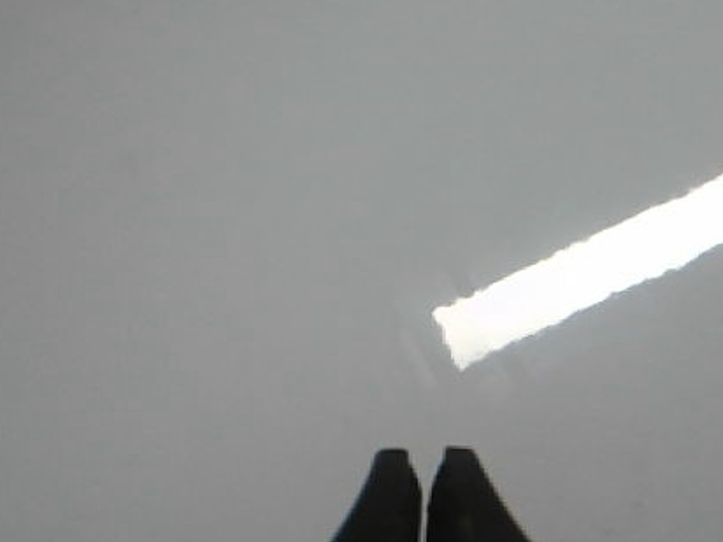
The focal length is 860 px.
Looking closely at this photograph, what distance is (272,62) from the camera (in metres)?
0.448

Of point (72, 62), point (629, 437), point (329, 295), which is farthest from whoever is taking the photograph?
point (72, 62)

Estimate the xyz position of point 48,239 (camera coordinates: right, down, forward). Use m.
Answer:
(-0.148, -0.015, 0.425)

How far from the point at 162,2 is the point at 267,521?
0.290 m

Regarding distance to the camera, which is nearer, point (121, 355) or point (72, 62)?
point (121, 355)

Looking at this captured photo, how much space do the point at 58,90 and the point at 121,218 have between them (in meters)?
0.093

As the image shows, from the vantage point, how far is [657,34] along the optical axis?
40.8 centimetres

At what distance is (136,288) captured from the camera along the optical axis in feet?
1.327

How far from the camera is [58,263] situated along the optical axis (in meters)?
0.418

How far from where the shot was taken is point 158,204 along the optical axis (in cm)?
42.3

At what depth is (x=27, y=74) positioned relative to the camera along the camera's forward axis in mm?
477

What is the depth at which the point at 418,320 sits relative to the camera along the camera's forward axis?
0.369 metres

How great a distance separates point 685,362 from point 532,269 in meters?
0.073

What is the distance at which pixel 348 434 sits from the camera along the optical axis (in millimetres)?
352

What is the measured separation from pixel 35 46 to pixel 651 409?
1.218ft

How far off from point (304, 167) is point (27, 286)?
0.139 metres

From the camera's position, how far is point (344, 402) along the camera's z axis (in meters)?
0.359

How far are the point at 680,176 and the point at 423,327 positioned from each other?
5.18 inches

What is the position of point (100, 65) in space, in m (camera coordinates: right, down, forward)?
(-0.136, -0.108, 0.469)

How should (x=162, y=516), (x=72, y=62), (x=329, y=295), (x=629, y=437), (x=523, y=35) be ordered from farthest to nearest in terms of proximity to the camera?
(x=72, y=62)
(x=523, y=35)
(x=329, y=295)
(x=162, y=516)
(x=629, y=437)

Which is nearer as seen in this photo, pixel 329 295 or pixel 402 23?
pixel 329 295

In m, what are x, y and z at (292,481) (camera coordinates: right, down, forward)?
(-0.027, 0.084, 0.349)

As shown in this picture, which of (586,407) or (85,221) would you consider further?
(85,221)
